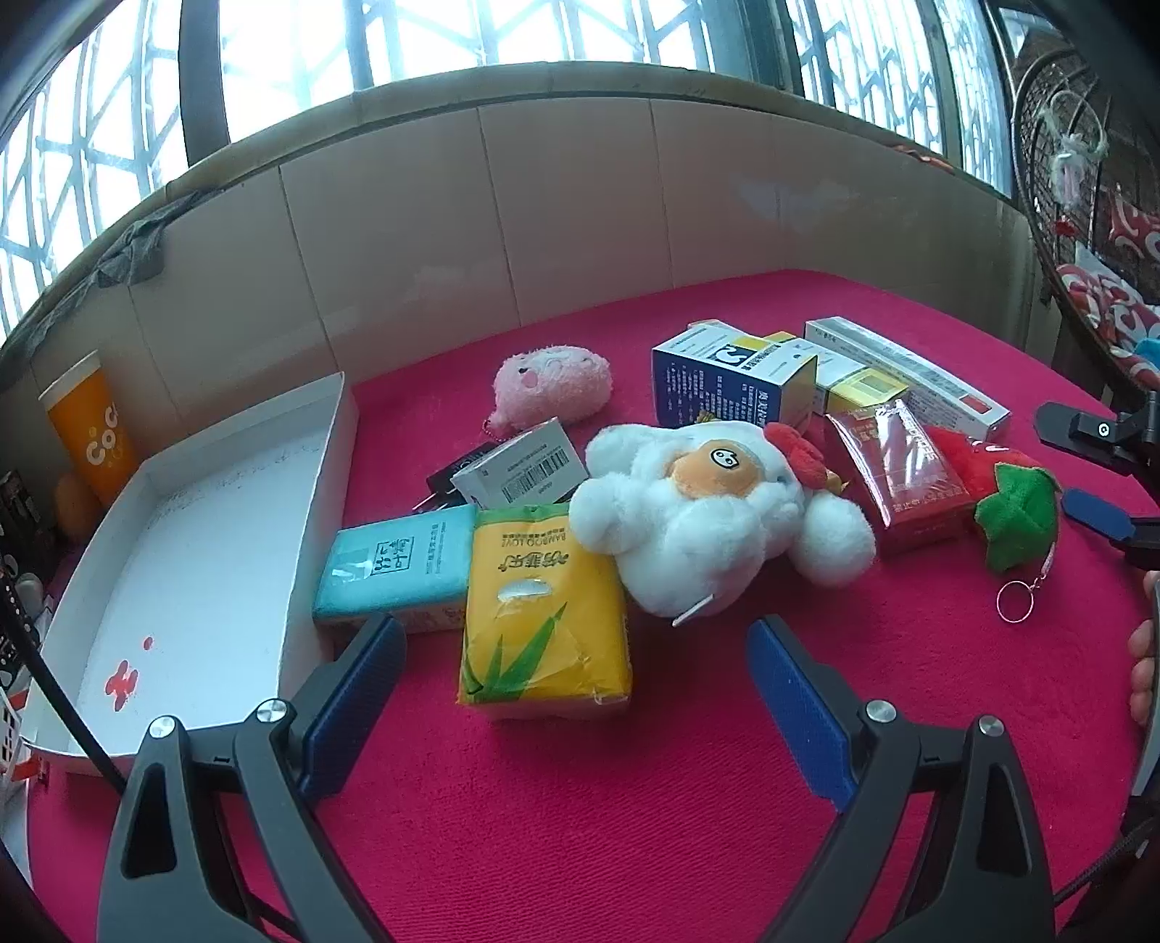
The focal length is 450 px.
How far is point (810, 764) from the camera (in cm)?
6.8
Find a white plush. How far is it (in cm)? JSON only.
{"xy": [678, 548], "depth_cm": 11.8}
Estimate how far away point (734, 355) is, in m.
0.213
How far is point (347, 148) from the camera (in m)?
0.279
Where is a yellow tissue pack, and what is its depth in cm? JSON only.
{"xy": [545, 643], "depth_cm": 12.3}
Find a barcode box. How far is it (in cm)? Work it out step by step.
Pixel: (537, 466)
Opposite edges: (473, 503), (574, 448)
Size in pixels = sqrt((574 - 473)^2 + (503 - 448)^2) = 115 px
Actual size ≈ 5.3 cm
Depth = focal length * actual size / size in pixels = 450 * 5.3 / 115 = 20.7 cm
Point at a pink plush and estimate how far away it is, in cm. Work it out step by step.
Pixel: (541, 384)
Opposite edges: (496, 398), (610, 374)
Size in pixels = sqrt((610 - 496)^2 + (398 - 374)^2) = 116 px
Actual size ≈ 6.9 cm
Depth = focal length * actual size / size in pixels = 450 * 6.9 / 116 = 26.8 cm
